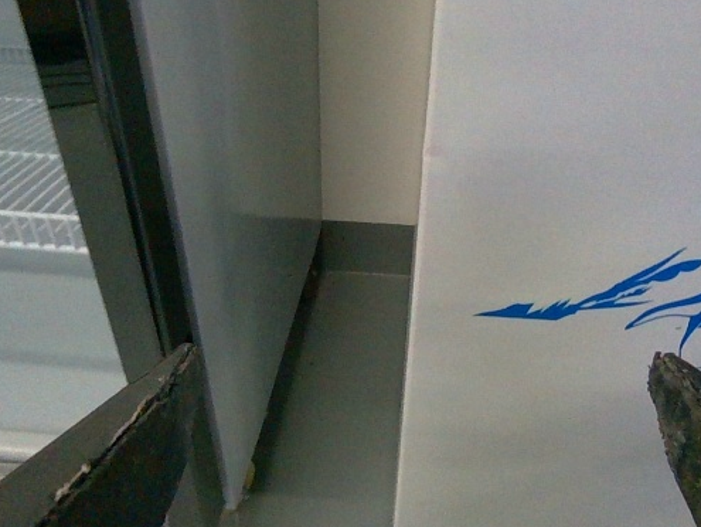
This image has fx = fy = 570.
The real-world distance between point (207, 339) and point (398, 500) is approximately 17.8 centimetres.
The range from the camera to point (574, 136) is 22.7 centimetres.
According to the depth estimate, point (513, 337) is 29.5 centimetres from the camera.
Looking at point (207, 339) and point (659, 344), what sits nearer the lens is point (659, 344).
